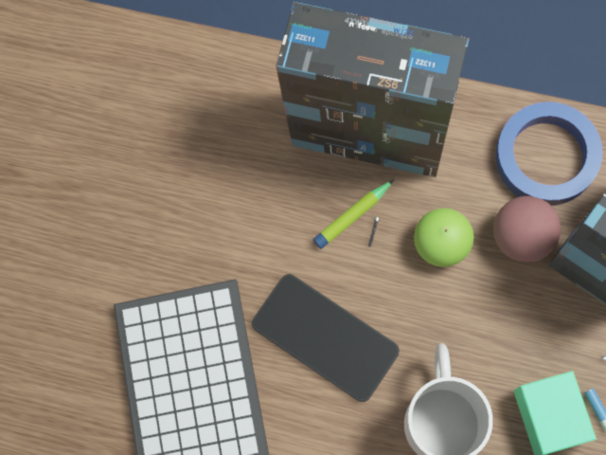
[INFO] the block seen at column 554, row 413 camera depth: 38.3 inches
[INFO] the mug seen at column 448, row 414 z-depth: 40.2 inches
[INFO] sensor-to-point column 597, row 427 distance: 39.9 inches
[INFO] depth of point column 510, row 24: 73.7 inches
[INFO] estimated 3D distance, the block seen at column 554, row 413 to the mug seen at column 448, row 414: 4.2 inches
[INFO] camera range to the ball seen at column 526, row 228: 39.4 inches
